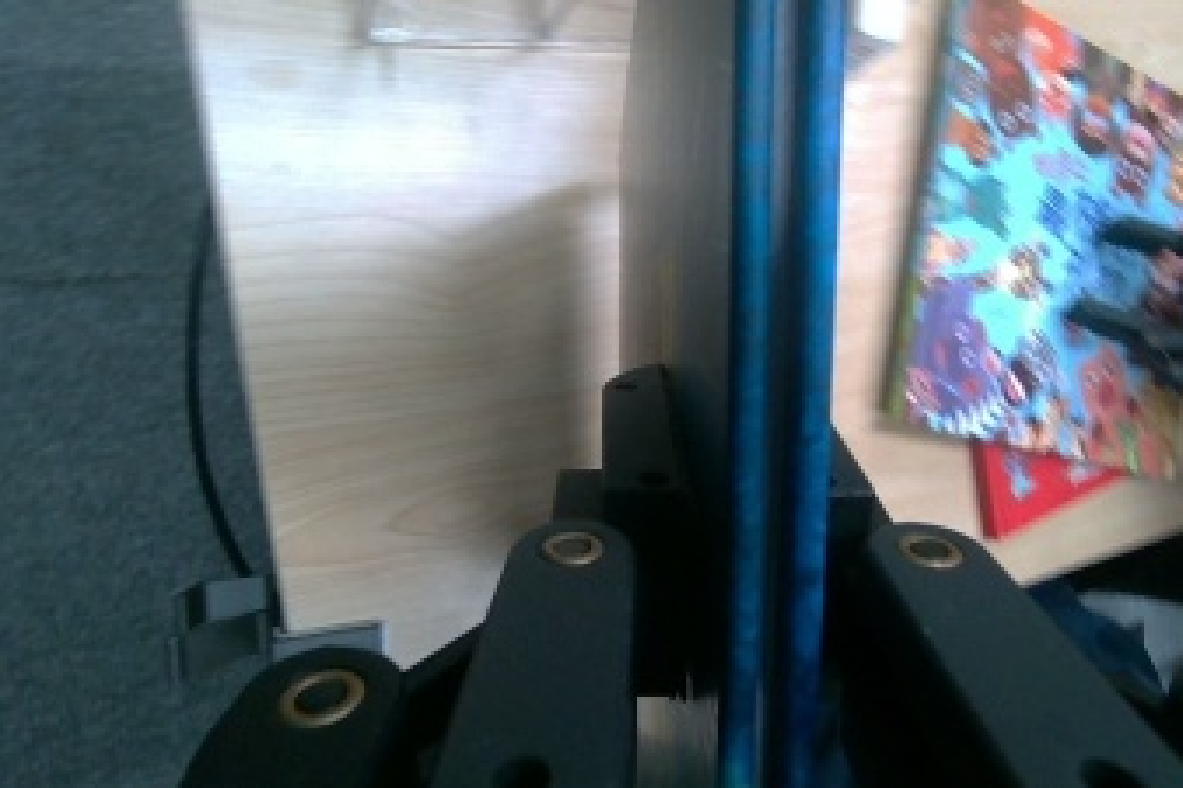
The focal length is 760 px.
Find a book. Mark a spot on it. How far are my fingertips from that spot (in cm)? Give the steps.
Where the fingertips would meet: at (694, 434), depth ~ 11.2 cm
Book: at (1072, 145), depth ~ 46.9 cm
Ahead = object depth - fingertip depth = 46.9 - 11.2 = 35.7 cm
Right of the fingertips ~ 26.7 cm
Down from the fingertips ~ -17.3 cm
Straight-line distance = sqrt(ahead**2 + right**2 + down**2) = sqrt(35.7**2 + 26.7**2 + (-17.3)**2) = 47.8 cm
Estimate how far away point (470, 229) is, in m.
0.337
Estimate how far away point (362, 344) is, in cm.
32.1
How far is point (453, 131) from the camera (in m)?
0.331
